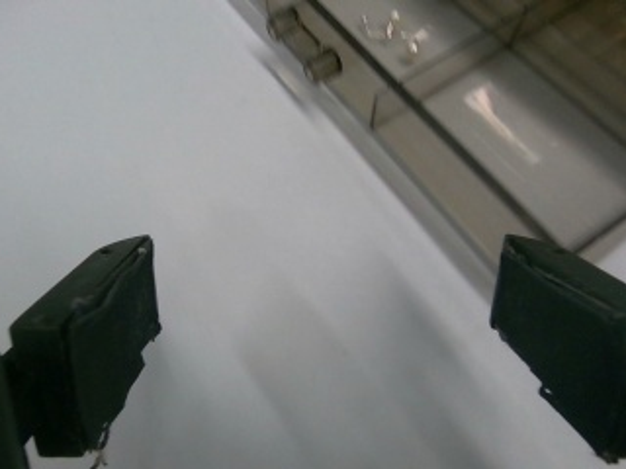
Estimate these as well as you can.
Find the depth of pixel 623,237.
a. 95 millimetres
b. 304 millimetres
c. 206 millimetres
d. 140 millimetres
d. 140 millimetres
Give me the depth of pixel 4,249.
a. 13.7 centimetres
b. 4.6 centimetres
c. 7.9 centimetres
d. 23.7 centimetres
a. 13.7 centimetres
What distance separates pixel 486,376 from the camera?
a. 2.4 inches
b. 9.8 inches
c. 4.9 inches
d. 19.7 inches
c. 4.9 inches
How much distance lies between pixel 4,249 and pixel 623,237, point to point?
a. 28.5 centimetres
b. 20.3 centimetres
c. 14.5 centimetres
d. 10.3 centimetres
b. 20.3 centimetres
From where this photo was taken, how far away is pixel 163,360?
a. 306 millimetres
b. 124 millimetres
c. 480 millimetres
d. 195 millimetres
b. 124 millimetres
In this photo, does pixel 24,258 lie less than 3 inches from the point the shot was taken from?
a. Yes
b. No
b. No
